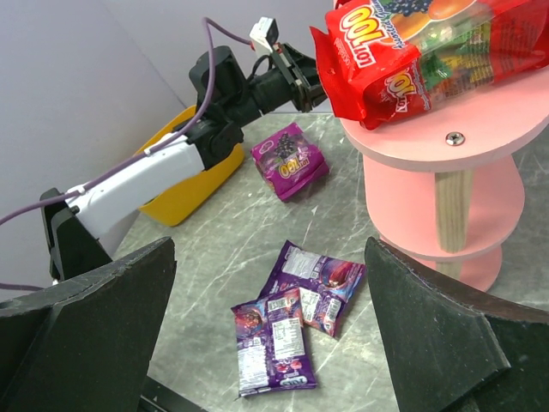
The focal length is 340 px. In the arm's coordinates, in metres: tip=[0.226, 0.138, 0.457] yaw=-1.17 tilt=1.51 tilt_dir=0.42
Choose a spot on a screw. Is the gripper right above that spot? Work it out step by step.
Screw: at (455, 139)
Spot straight below the gripper: (396, 388)
Offset right in the picture ~ 0.110 m
Offset up in the picture ~ 0.118 m
Picture right, in the arm's axes = (cos(yaw), sin(yaw)) = (cos(-1.17), sin(-1.17)) = (0.390, -0.921)
Picture up, in the arm's axes = (-sin(yaw), cos(yaw)) = (0.921, 0.390)
Move = offset right * picture right + offset up * picture up = 0.110 * (0.390, -0.921) + 0.118 * (0.921, 0.390) = (0.152, -0.055) m
New position = tip + move = (0.226, 0.138) + (0.152, -0.055) = (0.378, 0.083) m
Length of the move = sqrt(0.152**2 + (-0.055)**2) = 0.162 m
Lined up (within 0.02 m)? 0.162 >= 0.02, so no
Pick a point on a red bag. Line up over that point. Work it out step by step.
Red bag: at (395, 57)
Spot straight below the gripper: (396, 388)
Offset right in the picture ~ 0.082 m
Offset up in the picture ~ 0.167 m
Picture right, in the arm's axes = (cos(yaw), sin(yaw)) = (cos(-1.17), sin(-1.17)) = (0.390, -0.921)
Picture up, in the arm's axes = (-sin(yaw), cos(yaw)) = (0.921, 0.390)
Move = offset right * picture right + offset up * picture up = 0.082 * (0.390, -0.921) + 0.167 * (0.921, 0.390) = (0.186, -0.010) m
New position = tip + move = (0.226, 0.138) + (0.186, -0.010) = (0.412, 0.128) m
Length of the move = sqrt(0.186**2 + (-0.010)**2) = 0.186 m
Already lined up (within 0.02 m)? 0.186 >= 0.02, so no
